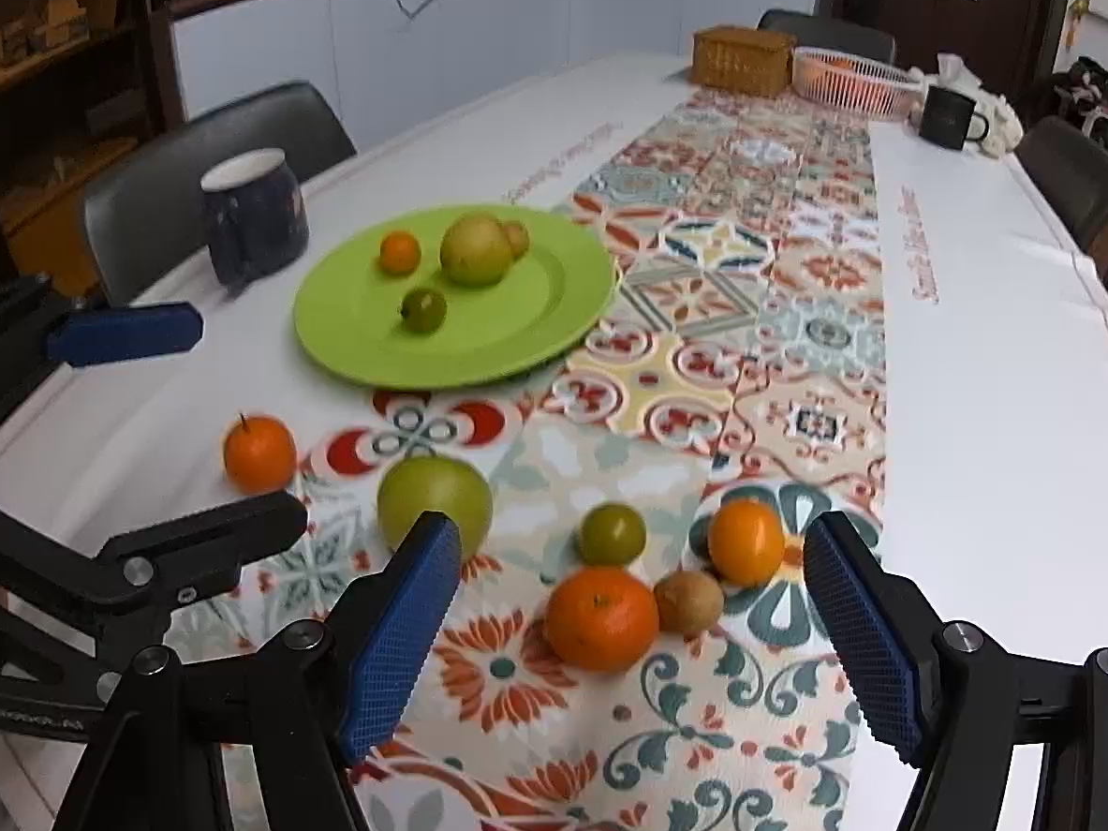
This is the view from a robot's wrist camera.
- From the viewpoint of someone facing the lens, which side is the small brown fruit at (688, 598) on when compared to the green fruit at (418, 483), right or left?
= left
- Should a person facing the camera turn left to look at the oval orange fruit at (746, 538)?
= yes
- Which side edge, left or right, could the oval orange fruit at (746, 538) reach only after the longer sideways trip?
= left
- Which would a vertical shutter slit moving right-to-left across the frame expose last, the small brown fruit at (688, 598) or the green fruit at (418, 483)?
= the green fruit
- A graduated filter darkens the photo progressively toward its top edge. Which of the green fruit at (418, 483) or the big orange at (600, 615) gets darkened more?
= the green fruit
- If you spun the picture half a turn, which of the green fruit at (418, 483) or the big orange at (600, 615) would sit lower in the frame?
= the green fruit
